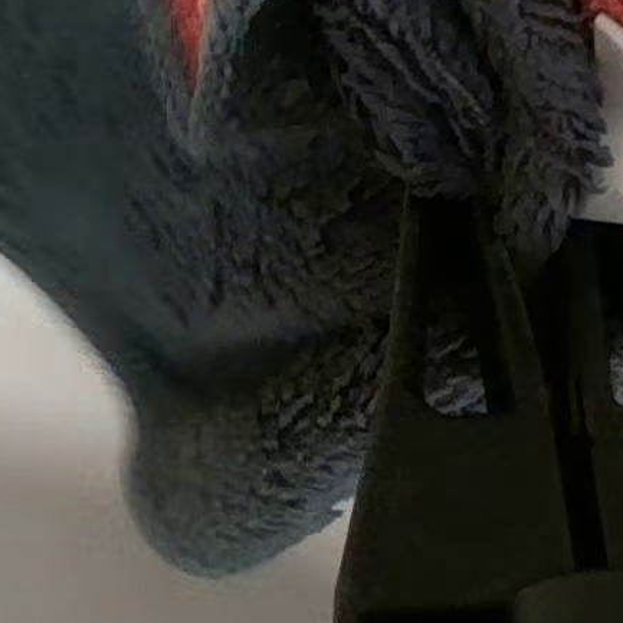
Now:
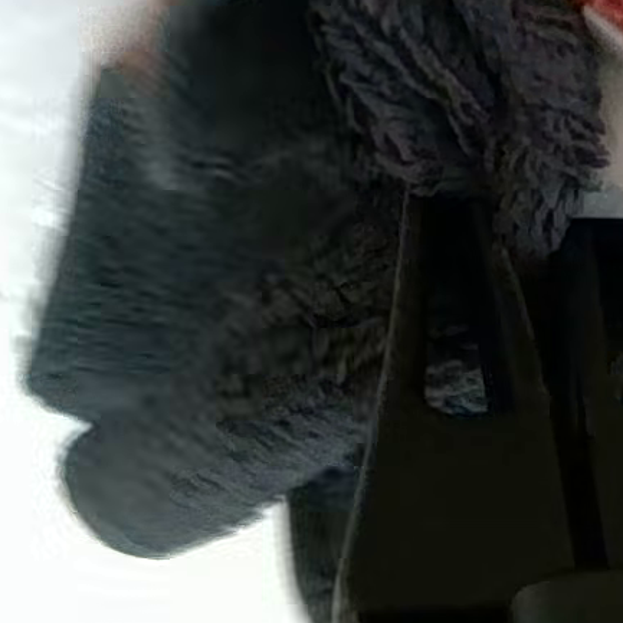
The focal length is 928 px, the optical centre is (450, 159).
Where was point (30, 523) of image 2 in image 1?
out of view
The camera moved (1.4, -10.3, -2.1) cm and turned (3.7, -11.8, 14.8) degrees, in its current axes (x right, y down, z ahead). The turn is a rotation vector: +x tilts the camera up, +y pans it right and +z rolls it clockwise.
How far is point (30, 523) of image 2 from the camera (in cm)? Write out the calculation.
Same point in image 1: out of view, so can't triangulate
Estimated depth ≈ 20.0 cm
